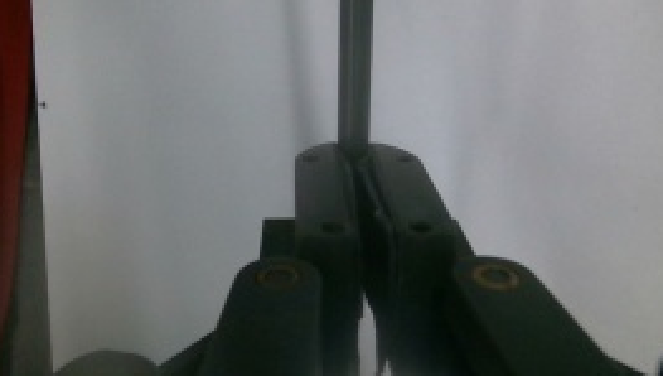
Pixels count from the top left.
The spot at column 263, row 157 has a depth from the camera of 16.8 centimeters.
Measured from the camera, the spot at column 157, row 175 is 17.0 centimeters away.
The depth of the spot at column 492, row 29 is 16.3 centimeters.
The spot at column 21, row 140 has a depth from the camera of 22.4 centimeters.
Looking through the camera, the spot at column 233, row 240 is about 17.0 centimeters away.
From where the picture was taken, the spot at column 152, row 11 is about 16.9 centimeters away.
